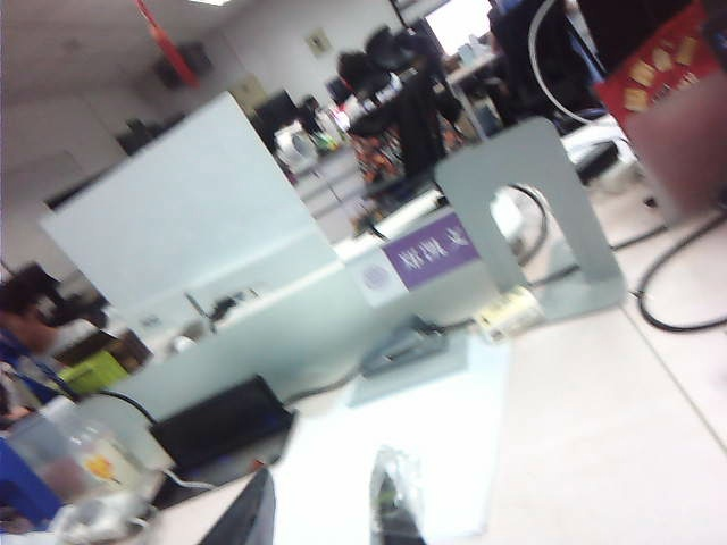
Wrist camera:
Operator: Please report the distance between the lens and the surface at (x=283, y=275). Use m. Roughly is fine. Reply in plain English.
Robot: The distance from the camera to the surface at (x=283, y=275) is 0.90 meters.
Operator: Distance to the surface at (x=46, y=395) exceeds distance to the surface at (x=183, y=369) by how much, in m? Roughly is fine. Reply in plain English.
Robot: From the viewpoint, the surface at (x=46, y=395) is farther than the surface at (x=183, y=369) by approximately 0.20 meters.
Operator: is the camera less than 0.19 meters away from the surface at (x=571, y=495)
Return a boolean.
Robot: False
